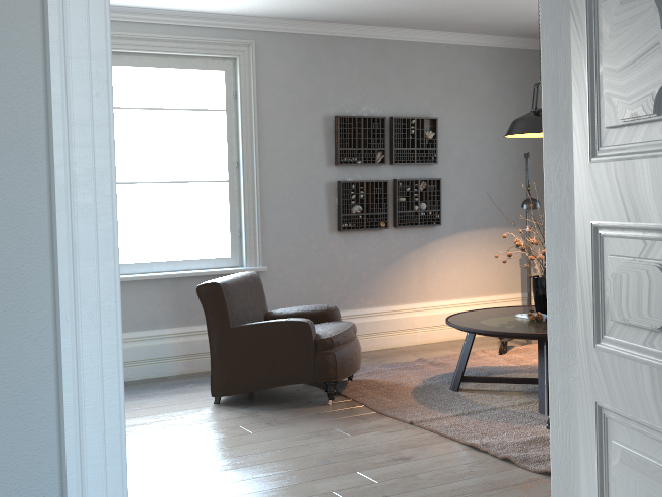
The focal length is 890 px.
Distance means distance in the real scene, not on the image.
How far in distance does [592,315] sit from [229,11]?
193 inches

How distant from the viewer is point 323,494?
13.0 feet

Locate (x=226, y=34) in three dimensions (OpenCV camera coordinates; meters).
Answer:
(-0.82, -1.67, 6.95)

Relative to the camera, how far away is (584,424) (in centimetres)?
261

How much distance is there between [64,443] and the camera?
6.10ft

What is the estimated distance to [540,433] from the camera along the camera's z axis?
15.7 feet

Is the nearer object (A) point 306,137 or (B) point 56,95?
(B) point 56,95

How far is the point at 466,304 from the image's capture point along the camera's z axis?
26.5ft

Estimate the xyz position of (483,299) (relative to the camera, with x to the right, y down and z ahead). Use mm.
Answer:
(1396, 470, 8173)

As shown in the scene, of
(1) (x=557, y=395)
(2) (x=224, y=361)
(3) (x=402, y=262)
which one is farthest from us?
(3) (x=402, y=262)

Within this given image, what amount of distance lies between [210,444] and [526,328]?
6.48ft

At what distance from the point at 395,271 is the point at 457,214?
826mm

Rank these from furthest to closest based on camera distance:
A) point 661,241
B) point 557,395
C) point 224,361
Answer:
1. point 224,361
2. point 557,395
3. point 661,241

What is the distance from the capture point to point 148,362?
673 centimetres

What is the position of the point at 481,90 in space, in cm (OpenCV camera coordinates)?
(138, -145, 811)

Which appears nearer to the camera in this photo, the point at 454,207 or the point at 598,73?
the point at 598,73

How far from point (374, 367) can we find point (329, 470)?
2355 mm

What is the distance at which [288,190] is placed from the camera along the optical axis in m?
7.25

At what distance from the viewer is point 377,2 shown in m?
6.55

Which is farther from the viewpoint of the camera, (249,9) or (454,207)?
(454,207)

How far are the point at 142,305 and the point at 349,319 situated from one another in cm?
176

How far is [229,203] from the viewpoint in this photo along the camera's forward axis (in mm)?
7055

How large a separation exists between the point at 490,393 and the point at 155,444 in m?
2.16
